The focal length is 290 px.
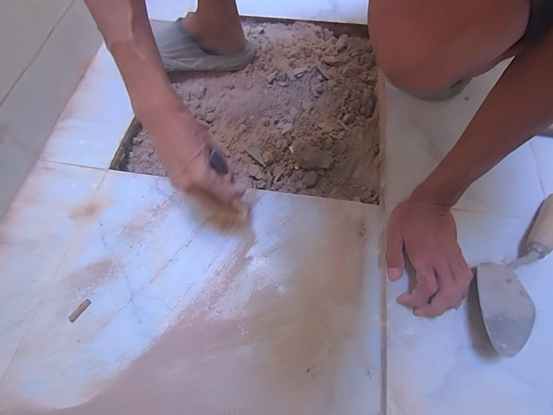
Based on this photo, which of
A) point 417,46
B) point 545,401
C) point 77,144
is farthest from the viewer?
point 77,144

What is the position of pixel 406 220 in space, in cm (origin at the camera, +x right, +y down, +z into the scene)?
(18.8, 1.9, 42.4)

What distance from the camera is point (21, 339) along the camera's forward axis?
1.358 feet

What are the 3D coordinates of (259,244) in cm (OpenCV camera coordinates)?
(-2.8, 6.0, 47.2)

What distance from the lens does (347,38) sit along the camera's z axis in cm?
74.5

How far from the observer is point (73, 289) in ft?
1.455

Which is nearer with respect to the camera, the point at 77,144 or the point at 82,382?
the point at 82,382

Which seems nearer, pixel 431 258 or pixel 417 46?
pixel 417 46

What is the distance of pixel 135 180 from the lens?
0.530 metres

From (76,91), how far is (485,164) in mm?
762

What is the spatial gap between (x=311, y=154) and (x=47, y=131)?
51.6 cm

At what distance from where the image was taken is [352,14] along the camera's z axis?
0.745 metres

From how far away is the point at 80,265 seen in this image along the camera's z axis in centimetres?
46.2

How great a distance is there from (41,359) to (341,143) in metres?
0.591

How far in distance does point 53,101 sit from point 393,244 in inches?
26.94

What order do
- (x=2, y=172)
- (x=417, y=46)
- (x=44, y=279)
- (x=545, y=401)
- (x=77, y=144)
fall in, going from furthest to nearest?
(x=77, y=144) > (x=2, y=172) > (x=44, y=279) > (x=545, y=401) > (x=417, y=46)

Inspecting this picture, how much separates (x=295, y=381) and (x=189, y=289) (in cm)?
19.7

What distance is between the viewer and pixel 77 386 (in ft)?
1.268

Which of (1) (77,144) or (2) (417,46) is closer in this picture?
(2) (417,46)

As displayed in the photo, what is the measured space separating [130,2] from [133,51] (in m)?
0.048

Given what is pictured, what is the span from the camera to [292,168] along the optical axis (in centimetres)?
58.5

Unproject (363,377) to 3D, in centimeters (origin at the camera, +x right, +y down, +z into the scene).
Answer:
(11.6, 22.6, 38.9)

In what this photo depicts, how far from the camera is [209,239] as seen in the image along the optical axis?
0.476 meters
